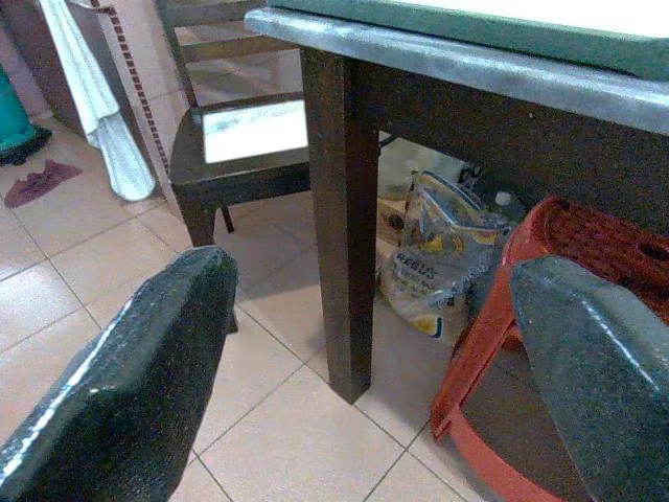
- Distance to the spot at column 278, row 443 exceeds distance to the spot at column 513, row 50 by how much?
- Approximately 521 mm
